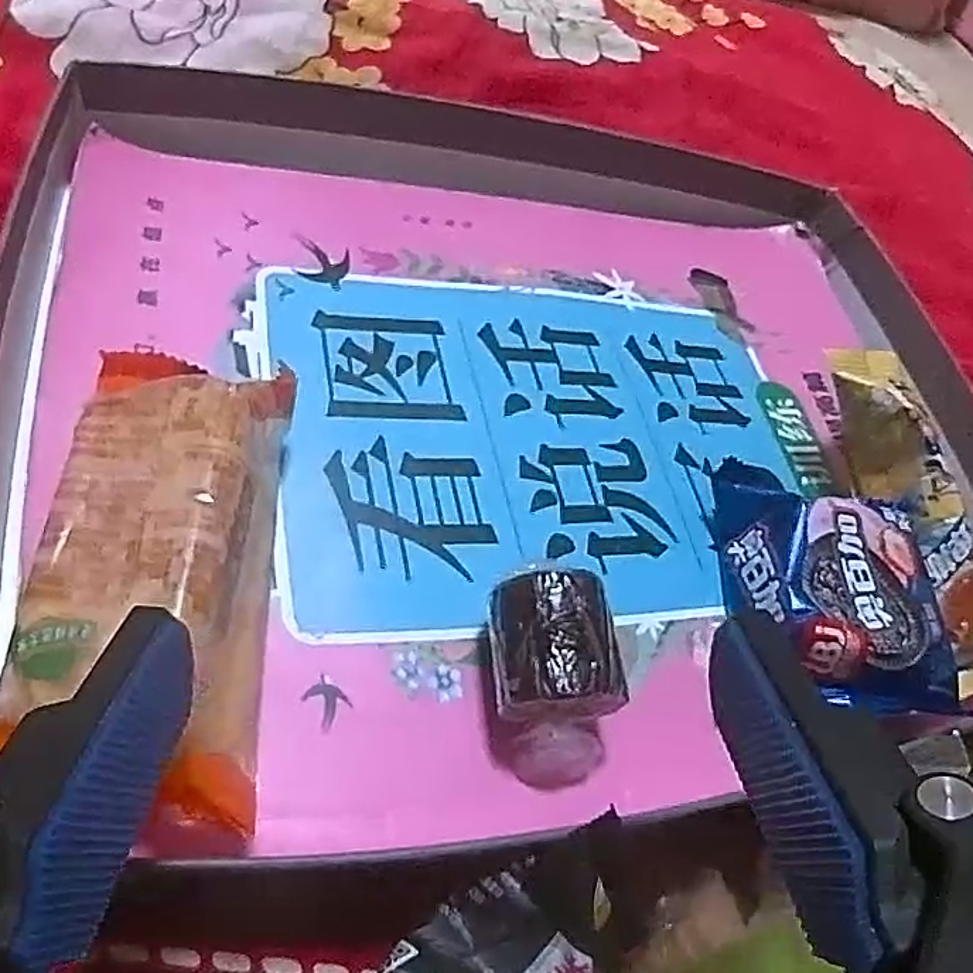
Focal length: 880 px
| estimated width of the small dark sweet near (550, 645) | 2.6 cm |
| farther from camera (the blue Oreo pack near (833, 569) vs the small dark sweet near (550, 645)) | The blue Oreo pack |
